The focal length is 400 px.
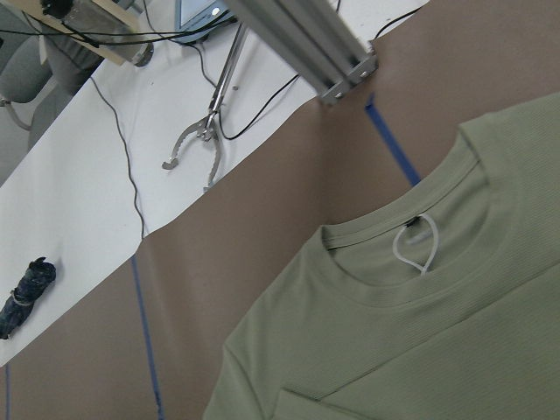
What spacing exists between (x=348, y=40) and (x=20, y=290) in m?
0.912

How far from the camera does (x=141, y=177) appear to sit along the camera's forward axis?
829 mm

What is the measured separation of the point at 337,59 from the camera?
1.291 feet

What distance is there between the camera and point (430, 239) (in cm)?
35.0

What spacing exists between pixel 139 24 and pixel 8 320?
768 mm

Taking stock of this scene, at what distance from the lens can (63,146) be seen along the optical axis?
3.554ft

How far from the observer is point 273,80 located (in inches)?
26.24

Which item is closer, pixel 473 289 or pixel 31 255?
pixel 473 289

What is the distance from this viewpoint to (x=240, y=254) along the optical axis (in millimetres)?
479

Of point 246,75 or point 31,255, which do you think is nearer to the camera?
point 246,75

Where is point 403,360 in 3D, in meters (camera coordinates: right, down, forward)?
(0.103, 0.128, 0.339)

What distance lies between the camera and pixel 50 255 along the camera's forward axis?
3.207ft

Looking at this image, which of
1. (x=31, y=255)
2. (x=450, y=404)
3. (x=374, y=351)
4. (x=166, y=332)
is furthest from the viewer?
(x=31, y=255)

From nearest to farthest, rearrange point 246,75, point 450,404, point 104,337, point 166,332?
1. point 450,404
2. point 166,332
3. point 104,337
4. point 246,75

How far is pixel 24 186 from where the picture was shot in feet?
3.854

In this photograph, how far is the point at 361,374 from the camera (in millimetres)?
359

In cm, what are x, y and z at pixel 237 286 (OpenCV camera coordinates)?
(-5.1, 9.1, 47.0)

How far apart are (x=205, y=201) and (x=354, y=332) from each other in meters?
0.267

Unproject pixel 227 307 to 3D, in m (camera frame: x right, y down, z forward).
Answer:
(-0.063, 0.115, 0.471)

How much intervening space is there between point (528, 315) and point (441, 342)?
67 mm

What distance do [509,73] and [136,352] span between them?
54.1 centimetres

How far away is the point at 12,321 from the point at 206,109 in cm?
69.4

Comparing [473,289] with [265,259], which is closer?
[473,289]
